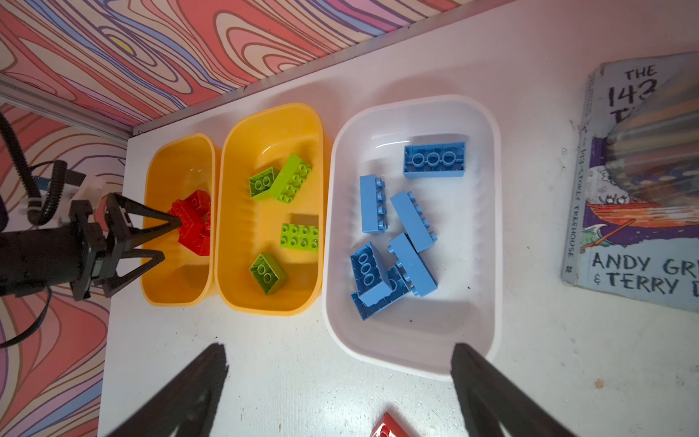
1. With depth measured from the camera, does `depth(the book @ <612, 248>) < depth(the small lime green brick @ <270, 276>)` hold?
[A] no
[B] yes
B
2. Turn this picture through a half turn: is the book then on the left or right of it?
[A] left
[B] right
A
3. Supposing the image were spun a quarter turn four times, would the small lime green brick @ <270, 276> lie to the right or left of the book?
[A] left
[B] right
A
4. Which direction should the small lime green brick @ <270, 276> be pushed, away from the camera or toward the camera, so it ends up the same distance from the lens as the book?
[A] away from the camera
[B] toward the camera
B
